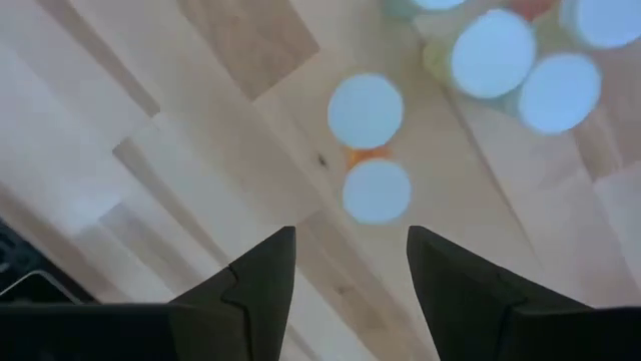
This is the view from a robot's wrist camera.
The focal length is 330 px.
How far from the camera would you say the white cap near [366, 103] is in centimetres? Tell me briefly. 11.3 cm.
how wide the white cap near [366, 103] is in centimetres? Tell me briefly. Just about 2.6 cm.
